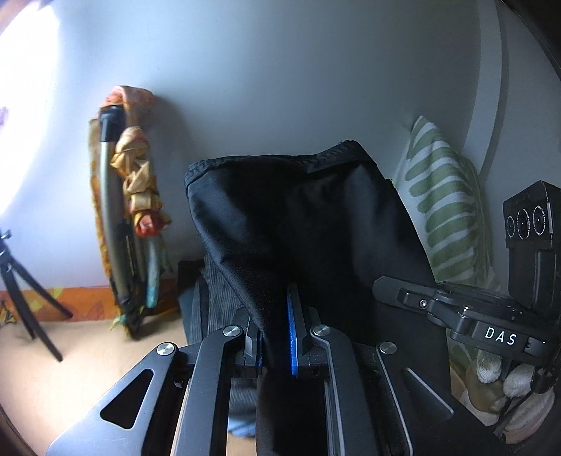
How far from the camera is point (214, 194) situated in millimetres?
128

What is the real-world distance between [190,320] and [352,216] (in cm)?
23.1

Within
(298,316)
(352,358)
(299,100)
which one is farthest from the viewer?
(299,100)

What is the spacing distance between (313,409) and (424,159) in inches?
19.68

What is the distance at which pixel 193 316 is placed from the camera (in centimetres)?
24.4

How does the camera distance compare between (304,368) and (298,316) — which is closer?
(304,368)

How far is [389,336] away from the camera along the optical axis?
0.369ft

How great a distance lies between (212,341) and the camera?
0.071m

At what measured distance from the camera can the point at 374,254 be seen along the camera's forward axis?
138mm

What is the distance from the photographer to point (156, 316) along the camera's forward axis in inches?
11.19

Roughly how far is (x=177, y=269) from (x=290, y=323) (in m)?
0.295

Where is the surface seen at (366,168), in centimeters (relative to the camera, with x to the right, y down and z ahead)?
(6.8, -5.0, 15.1)

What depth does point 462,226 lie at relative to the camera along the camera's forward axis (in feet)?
1.131

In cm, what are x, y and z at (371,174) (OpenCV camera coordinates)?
(7.2, -4.6, 14.9)

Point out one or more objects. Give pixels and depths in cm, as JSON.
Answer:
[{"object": "green striped pillow", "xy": [442, 217], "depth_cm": 37.7}, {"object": "black pants", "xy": [308, 225], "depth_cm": 14.4}]

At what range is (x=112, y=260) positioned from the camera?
0.651ft

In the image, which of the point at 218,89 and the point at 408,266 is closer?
the point at 408,266

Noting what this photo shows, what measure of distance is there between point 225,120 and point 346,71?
220mm
